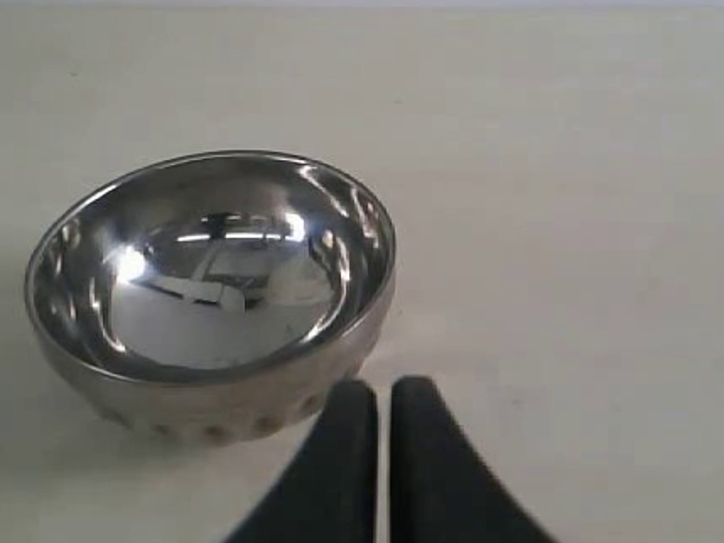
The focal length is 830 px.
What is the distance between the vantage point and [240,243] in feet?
1.175

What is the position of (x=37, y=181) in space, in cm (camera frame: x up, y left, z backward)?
(5.1, 18.3, -47.7)

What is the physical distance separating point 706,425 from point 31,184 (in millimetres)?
368

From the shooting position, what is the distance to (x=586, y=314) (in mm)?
381

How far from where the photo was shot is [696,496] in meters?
0.308

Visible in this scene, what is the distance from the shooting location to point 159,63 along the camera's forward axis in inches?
23.12

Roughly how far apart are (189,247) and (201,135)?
17.0 cm

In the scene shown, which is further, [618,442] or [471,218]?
[471,218]

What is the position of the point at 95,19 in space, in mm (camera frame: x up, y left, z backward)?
(197, 208, -649)

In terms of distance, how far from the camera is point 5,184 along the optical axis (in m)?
0.474

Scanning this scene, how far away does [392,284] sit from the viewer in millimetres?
309

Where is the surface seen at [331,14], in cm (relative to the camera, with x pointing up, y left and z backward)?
(20.4, 2.4, -64.9)

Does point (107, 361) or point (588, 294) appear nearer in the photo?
point (107, 361)

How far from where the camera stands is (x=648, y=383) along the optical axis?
1.145 feet

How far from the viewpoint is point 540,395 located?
1.135 ft

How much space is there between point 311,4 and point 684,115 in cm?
30.4

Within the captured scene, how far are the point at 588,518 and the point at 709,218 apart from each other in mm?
203

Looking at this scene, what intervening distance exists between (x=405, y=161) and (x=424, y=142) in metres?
0.024

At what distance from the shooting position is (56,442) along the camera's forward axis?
1.102ft

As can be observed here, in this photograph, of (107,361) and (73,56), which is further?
(73,56)

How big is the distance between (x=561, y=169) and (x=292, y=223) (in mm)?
191

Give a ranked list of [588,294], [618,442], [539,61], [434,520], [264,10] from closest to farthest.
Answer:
1. [434,520]
2. [618,442]
3. [588,294]
4. [539,61]
5. [264,10]

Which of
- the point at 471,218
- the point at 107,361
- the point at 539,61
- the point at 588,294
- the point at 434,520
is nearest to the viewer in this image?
the point at 434,520
